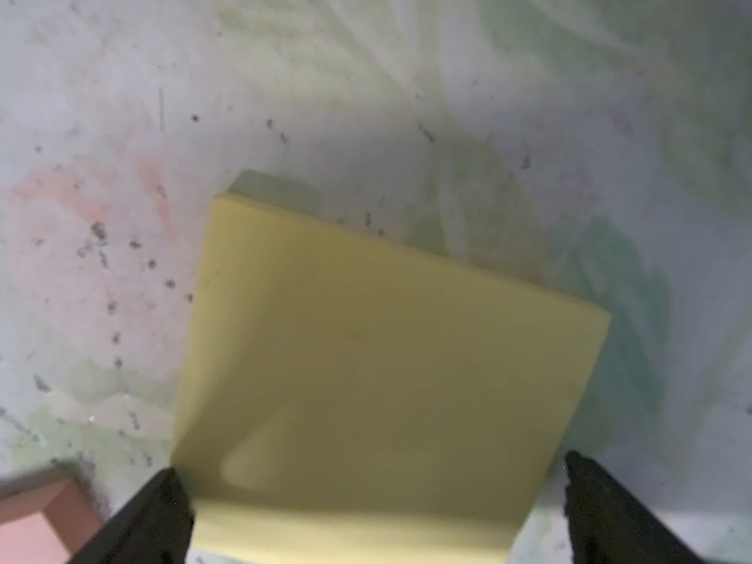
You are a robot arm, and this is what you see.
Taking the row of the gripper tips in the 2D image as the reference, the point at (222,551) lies below it.
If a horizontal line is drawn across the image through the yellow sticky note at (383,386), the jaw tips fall below it.
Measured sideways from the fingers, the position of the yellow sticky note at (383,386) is 0.3 cm to the right.
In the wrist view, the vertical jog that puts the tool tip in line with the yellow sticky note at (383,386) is 2.3 cm up.
